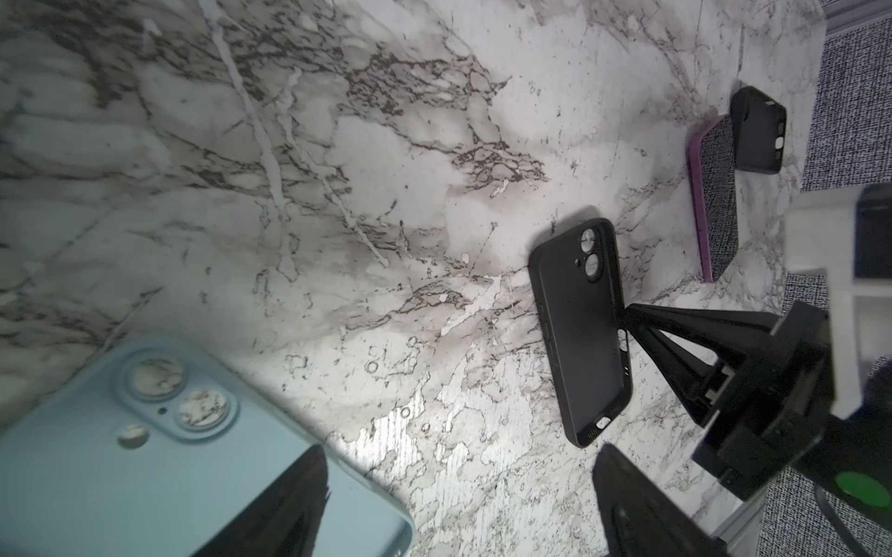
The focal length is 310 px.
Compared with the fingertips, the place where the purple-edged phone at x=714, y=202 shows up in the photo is higher.
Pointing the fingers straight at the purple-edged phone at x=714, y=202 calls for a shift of 255 millimeters to the right and 19 millimeters up.
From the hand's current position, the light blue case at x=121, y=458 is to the left.
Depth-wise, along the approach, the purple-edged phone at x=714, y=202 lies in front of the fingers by 242 millimeters.
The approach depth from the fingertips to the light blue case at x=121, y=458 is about 10 millimeters.
